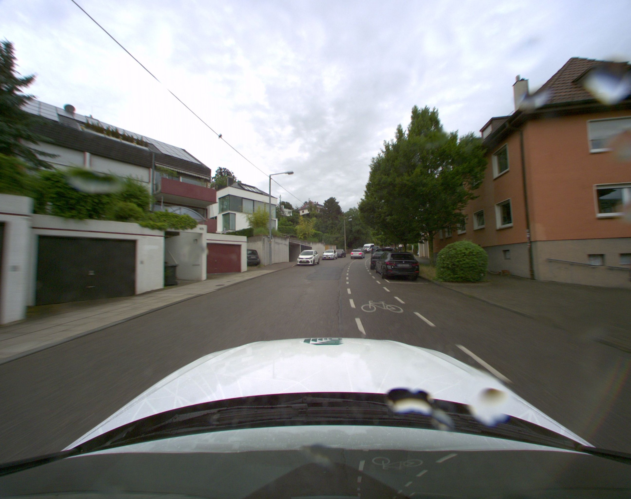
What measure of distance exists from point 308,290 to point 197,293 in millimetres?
3909

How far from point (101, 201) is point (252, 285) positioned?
20.1 ft

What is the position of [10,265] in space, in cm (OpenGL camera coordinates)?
(-701, -38, -534)

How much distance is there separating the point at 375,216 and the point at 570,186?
11535 mm

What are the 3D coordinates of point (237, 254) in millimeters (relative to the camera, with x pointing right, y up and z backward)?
(-6182, -444, -17688)

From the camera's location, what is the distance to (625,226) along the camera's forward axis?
1012 centimetres

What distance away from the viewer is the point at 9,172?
539 centimetres

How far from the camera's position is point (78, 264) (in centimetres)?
800

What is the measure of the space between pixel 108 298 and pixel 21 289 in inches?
129

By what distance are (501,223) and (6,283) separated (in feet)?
63.1

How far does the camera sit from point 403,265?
11.9 m

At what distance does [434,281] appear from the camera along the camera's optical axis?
11233 mm

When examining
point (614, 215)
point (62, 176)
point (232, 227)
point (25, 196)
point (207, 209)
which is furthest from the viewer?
point (232, 227)

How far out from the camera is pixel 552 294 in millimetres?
7633

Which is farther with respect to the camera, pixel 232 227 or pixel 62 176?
pixel 232 227

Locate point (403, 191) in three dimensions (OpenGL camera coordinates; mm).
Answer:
(4472, 2979, -12695)

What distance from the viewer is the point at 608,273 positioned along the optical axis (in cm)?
1016

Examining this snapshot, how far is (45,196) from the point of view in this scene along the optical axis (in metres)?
7.90

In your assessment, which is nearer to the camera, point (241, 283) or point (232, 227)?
point (241, 283)

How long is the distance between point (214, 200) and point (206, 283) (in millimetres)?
11933

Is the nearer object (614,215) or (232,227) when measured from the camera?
(614,215)

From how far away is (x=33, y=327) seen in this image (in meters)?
4.70

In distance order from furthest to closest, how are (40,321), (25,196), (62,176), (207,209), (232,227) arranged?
(232,227)
(207,209)
(62,176)
(25,196)
(40,321)
